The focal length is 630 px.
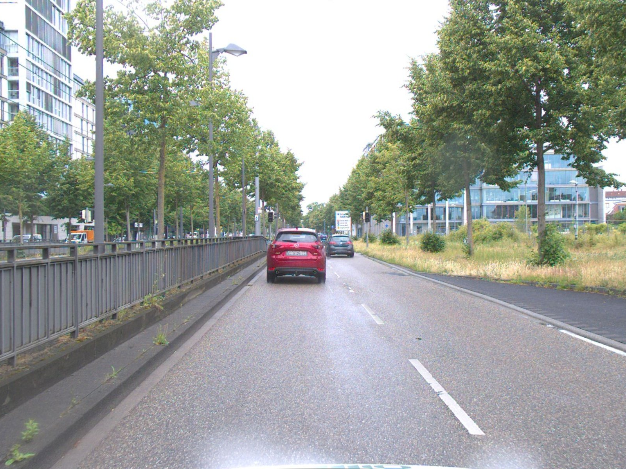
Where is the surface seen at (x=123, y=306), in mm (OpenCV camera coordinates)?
(-2489, 901, 8369)

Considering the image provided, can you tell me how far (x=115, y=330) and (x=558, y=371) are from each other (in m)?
5.16

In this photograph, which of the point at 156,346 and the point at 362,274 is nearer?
the point at 156,346

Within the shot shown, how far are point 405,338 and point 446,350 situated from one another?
37.0 inches

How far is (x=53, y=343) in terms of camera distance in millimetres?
6016

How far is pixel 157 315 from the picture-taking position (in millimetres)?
9639

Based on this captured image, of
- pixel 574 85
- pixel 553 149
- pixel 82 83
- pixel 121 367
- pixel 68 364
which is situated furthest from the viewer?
pixel 553 149

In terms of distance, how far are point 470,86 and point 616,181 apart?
653cm

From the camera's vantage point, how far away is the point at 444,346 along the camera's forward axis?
8.66 metres

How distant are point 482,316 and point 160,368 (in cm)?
685

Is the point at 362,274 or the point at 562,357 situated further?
the point at 362,274

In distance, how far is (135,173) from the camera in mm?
52244

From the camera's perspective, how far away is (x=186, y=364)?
7.42 metres

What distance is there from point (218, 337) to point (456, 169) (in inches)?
1020

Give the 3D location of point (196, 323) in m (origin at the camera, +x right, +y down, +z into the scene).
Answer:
(-1.80, 1.31, 9.84)

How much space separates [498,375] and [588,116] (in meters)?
15.0

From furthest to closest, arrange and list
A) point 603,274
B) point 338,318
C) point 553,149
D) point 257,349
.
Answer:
point 553,149 → point 603,274 → point 338,318 → point 257,349

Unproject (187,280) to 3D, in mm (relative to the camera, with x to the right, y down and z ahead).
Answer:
(-2569, 895, 13071)

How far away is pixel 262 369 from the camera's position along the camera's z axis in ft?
23.6

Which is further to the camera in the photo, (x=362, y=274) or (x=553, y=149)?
(x=362, y=274)

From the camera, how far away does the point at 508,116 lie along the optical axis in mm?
22049

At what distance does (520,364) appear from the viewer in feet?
24.5

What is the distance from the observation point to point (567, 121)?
22.8m
